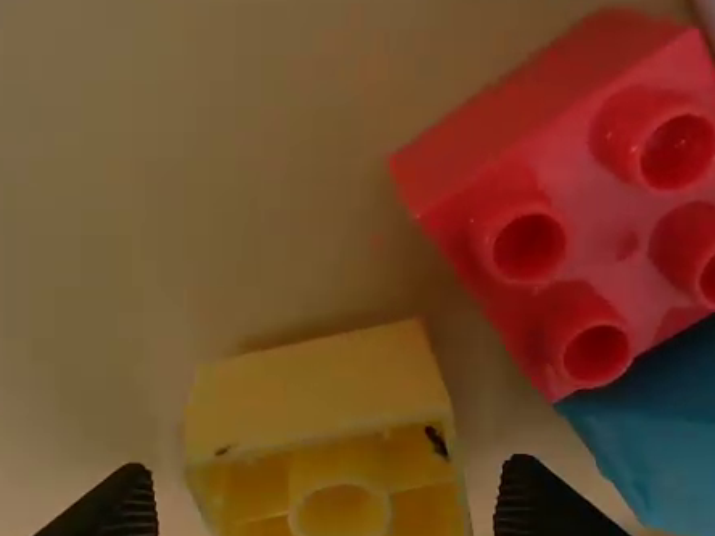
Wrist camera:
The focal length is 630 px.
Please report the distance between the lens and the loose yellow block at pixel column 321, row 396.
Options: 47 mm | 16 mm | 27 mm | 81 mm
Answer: 81 mm
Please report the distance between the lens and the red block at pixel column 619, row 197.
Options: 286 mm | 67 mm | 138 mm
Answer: 67 mm
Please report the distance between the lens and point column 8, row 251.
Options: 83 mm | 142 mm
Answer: 83 mm
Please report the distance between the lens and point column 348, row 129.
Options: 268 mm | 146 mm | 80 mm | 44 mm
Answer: 80 mm
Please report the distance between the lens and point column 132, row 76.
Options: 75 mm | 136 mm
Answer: 75 mm
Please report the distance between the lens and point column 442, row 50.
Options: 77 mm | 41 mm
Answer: 77 mm
